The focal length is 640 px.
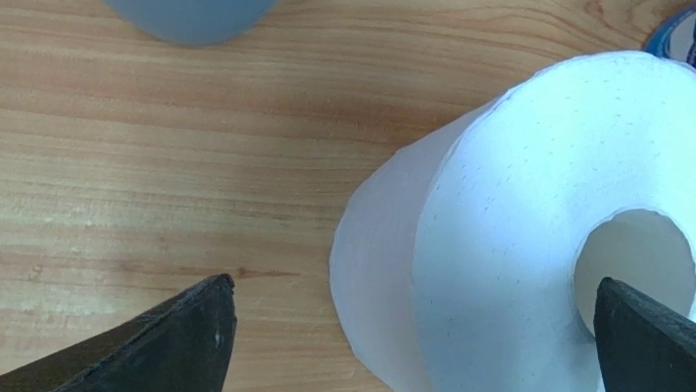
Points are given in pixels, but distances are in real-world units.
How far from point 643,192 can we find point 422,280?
58 mm

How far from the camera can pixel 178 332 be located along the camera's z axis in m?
0.12

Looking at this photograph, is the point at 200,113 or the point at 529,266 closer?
the point at 529,266

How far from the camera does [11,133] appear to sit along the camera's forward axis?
0.716ft

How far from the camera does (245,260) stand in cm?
22.8

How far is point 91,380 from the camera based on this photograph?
88 mm

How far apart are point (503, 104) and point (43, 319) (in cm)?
16.2

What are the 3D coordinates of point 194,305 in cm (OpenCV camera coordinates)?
(-2.9, 2.1, 12.5)

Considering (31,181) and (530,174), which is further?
(31,181)

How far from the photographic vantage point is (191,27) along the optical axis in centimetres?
19.4

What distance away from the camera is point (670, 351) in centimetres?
10.0

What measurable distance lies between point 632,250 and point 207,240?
139mm

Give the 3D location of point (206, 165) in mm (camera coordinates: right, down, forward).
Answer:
(-48, -10, 229)

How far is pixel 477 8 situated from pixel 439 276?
0.15 m

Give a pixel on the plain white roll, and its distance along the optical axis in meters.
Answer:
[517, 283], 0.141 meters

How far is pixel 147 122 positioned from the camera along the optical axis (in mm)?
226

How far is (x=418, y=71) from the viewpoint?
0.808 feet
